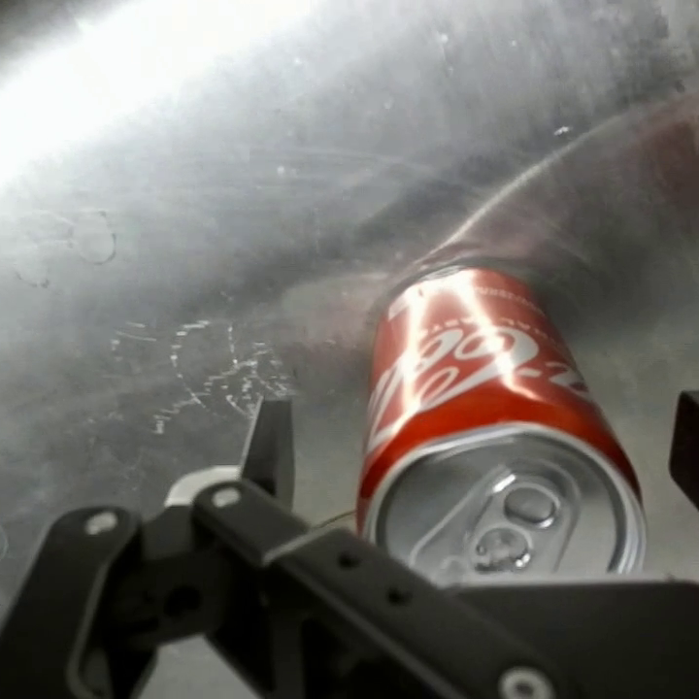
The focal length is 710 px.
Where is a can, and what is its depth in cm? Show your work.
Location: (479, 360)
Opposite edges: (369, 428), (604, 416)
Size in the image = √((604 - 369)² + (428 - 416)²) = 235 px
Real size ≈ 4.8 cm
Distance = focal length × real size / size in the image = 710 × 4.8 / 235 = 14.5 cm
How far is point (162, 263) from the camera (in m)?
0.23
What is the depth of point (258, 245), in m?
0.23
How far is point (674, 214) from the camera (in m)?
0.21
